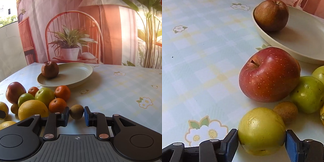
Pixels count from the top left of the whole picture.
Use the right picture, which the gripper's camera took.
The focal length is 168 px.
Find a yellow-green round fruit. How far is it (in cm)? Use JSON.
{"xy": [261, 131], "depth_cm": 12.9}
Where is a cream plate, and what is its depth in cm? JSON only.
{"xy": [308, 40], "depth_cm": 32.5}
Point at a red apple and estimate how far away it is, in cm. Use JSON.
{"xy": [269, 74], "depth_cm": 16.5}
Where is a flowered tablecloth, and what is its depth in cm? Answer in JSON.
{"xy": [163, 58], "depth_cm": 20.5}
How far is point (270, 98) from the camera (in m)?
0.179
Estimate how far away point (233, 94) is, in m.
0.204
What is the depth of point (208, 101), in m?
0.189
